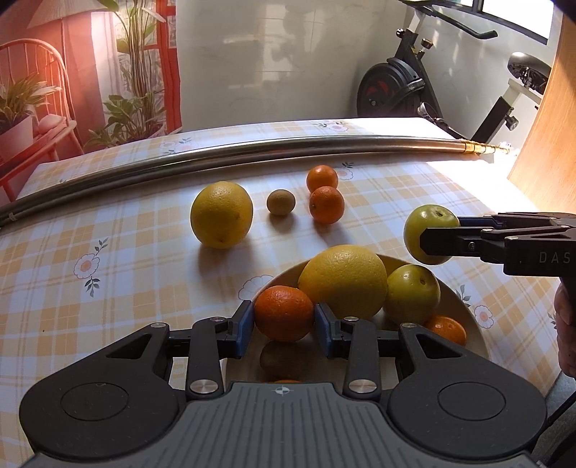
Q1. Which is farther out, the point at (446, 181) or the point at (213, 64)?
A1. The point at (213, 64).

Q2. Verify: the point at (335, 193) has smaller depth from the camera than the point at (136, 301). Return a boolean.
A2. False

Q3. Where along the depth axis is the point at (219, 90), counting from the camera? Roughly is fine.
A3. 118 cm.

Q4. Looking from the camera, how much further away is the point at (444, 333) than the point at (505, 250)? Roughly is fine.
A4. 5 cm.

Q5. In three-dimensional space, how far apart are the point at (505, 250) and the point at (446, 181)? Roughly is fine.
A5. 31 cm.

